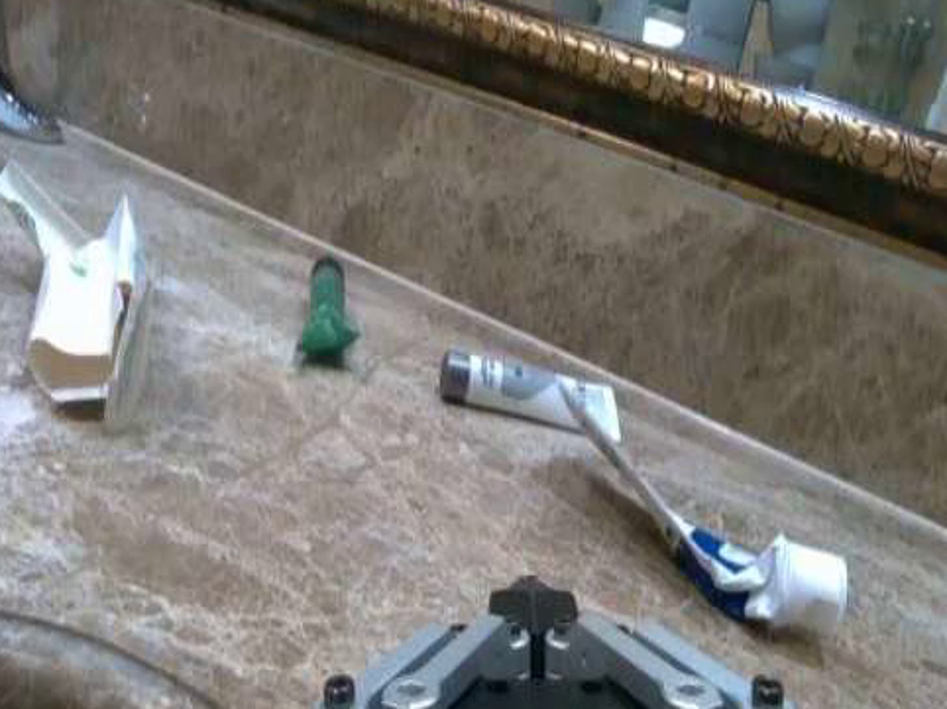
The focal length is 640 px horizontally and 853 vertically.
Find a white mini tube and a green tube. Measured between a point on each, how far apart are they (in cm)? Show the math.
White mini tube: at (515, 387), depth: about 37.9 cm
Green tube: at (327, 336), depth: about 36.6 cm
Gap across the image: about 11.1 cm
Depth gap = 37.9 - 36.6 = 1.3 cm
Distance = sqrt(gap across the image^2 + depth gap^2) = sqrt(11.1^2 + 1.3^2) = 11.2 cm
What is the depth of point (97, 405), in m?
0.274
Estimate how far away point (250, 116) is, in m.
0.586
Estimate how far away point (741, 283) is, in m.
0.455
